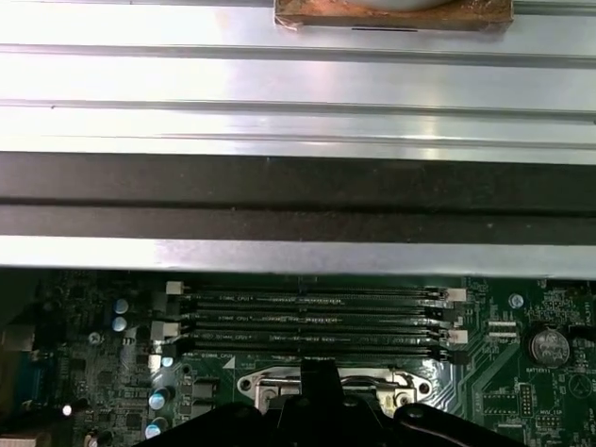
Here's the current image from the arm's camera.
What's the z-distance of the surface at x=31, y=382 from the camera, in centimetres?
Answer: 18.8 cm
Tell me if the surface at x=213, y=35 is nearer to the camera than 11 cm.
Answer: No
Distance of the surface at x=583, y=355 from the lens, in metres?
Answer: 0.200 m
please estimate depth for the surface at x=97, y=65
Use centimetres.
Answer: 24.9 cm
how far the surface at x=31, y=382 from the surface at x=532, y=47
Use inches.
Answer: 14.2 in
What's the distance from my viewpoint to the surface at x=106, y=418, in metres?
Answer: 0.191 m
